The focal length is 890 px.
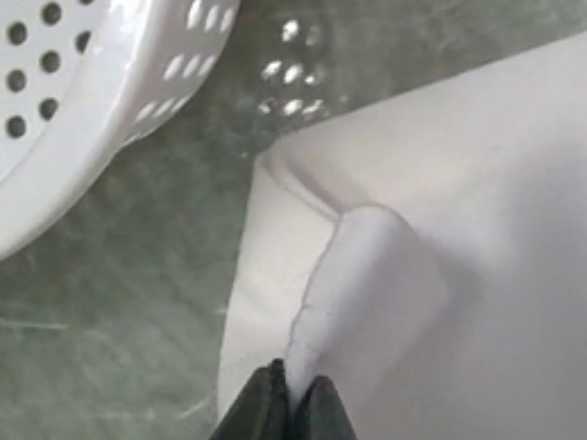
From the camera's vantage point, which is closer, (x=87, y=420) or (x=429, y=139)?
(x=429, y=139)

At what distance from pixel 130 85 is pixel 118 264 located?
4.47 inches

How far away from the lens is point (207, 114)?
0.754ft

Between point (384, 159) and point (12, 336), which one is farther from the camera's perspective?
point (12, 336)

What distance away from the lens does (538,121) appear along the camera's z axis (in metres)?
0.201

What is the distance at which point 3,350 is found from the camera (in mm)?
263

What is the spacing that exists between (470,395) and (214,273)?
73 mm

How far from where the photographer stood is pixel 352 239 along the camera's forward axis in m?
0.197

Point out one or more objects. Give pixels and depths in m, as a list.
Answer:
- white t-shirt (372, 284): 0.197 m

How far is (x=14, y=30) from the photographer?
0.243 m

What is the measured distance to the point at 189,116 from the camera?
232 millimetres

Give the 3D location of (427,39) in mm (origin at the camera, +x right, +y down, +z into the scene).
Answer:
(31, -41, 208)

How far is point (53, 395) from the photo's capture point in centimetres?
25.9

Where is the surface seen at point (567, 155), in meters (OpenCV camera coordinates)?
(0.062, -0.014, 0.199)

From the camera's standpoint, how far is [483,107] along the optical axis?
205 mm

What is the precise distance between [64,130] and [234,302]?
10.0cm

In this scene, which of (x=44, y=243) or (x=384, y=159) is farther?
(x=44, y=243)
